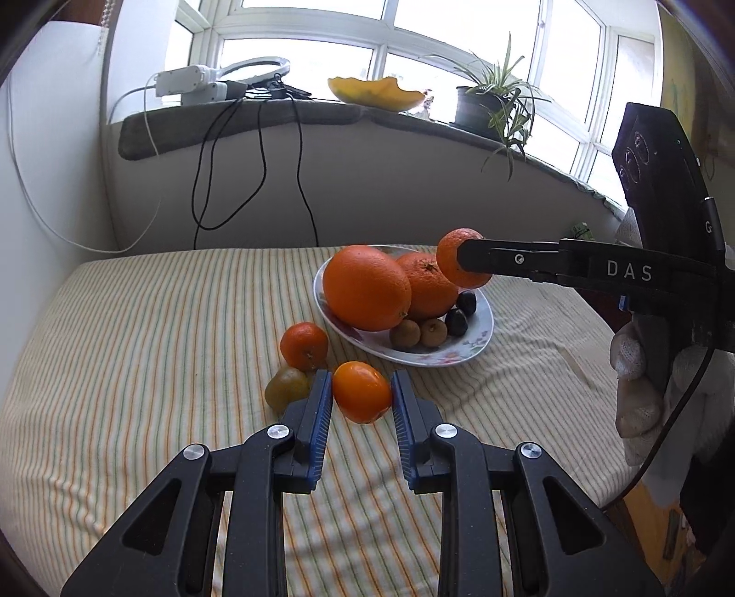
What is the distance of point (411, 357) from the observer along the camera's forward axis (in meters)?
0.216

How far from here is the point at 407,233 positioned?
573mm

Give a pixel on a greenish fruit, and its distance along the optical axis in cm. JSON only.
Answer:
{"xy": [287, 388], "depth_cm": 17.6}

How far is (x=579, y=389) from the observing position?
237mm

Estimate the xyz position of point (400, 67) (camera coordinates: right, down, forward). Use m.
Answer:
(0.172, -1.060, 0.916)

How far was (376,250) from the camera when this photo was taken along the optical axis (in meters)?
0.223

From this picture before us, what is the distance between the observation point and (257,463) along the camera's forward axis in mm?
63

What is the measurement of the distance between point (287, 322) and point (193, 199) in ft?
0.961

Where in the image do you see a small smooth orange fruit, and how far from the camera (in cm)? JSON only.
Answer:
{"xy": [361, 398], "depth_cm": 10.8}

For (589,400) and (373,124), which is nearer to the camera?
(589,400)

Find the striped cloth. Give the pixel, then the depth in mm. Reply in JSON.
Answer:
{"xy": [137, 349], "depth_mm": 193}

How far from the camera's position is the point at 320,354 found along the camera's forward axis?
0.681ft

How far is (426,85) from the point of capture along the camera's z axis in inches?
38.89

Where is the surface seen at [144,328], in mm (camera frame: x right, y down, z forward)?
(-211, 22, 214)

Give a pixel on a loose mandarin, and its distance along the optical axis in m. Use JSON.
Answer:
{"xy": [304, 346], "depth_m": 0.202}

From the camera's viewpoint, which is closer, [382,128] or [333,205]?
[382,128]

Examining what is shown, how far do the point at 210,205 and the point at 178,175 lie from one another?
8.1 cm

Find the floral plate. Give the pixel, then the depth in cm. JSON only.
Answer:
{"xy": [475, 341], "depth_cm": 23.8}

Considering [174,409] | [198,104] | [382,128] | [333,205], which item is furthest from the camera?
[333,205]

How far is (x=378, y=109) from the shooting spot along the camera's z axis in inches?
15.66

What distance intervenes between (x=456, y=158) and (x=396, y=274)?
416 mm

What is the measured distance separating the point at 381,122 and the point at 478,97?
9.31 inches
